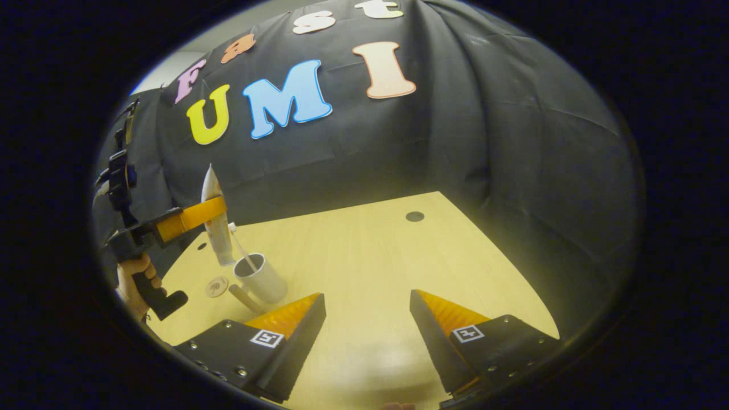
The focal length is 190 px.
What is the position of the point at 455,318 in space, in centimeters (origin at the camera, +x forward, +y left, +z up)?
(8.6, -5.7, -7.7)

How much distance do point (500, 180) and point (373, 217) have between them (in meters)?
0.46

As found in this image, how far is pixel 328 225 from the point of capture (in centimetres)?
56.6

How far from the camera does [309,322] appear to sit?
97 mm

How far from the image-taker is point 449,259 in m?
0.35

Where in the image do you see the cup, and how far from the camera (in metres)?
[260,278], 0.276 metres

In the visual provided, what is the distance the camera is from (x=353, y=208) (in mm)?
652

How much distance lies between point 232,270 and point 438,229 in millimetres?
595

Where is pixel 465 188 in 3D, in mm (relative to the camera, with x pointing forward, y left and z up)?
(633, -387, 93)

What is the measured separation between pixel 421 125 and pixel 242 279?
0.70 m

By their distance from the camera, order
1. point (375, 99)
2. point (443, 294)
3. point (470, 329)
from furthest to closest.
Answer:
point (375, 99)
point (443, 294)
point (470, 329)

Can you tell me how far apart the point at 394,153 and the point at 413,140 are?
3.48 inches

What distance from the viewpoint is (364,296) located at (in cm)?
30.4

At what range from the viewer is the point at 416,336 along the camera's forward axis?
208mm

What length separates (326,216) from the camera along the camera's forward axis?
62.9 centimetres

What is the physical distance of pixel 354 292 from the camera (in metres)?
0.32

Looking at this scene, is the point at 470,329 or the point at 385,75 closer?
the point at 470,329

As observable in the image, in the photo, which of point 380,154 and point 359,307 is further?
point 380,154
